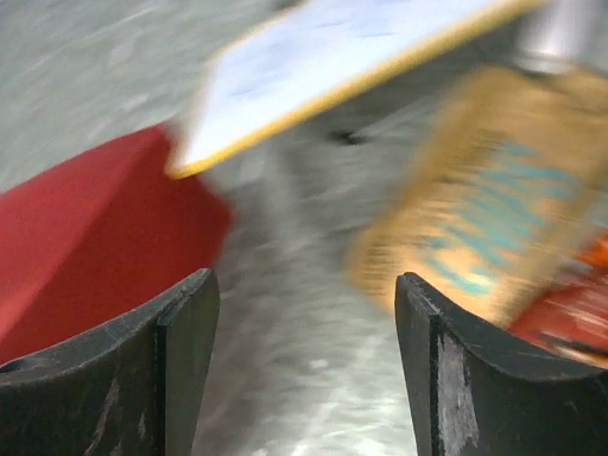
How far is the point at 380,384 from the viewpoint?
0.374 m

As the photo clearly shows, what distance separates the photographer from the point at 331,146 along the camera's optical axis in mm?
431

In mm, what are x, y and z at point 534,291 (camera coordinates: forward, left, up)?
(290, -147, -40)

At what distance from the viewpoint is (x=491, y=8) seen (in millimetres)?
252

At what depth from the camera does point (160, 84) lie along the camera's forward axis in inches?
21.08

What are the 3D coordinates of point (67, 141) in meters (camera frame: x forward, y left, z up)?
(0.583, 0.291, 0.106)

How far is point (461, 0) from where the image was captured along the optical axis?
27.8 centimetres

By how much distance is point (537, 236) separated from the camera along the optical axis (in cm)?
29.4

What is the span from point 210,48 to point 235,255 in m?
0.236

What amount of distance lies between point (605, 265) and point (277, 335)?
0.262 meters

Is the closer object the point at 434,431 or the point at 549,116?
the point at 434,431

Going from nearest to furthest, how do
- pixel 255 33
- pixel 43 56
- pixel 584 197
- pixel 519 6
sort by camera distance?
1. pixel 519 6
2. pixel 584 197
3. pixel 255 33
4. pixel 43 56

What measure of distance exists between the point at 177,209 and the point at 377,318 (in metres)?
0.186

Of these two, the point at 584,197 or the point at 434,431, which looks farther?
the point at 584,197

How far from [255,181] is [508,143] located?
9.27 inches

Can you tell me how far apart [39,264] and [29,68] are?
48.2 cm

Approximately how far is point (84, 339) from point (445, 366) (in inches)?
2.80

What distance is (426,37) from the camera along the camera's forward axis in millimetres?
269

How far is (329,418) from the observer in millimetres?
385

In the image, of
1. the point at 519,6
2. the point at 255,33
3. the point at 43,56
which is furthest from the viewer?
the point at 43,56

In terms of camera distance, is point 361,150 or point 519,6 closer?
point 519,6

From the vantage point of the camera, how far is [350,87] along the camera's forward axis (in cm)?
28.0

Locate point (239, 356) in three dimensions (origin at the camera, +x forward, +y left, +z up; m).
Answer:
(0.431, 0.059, -0.118)
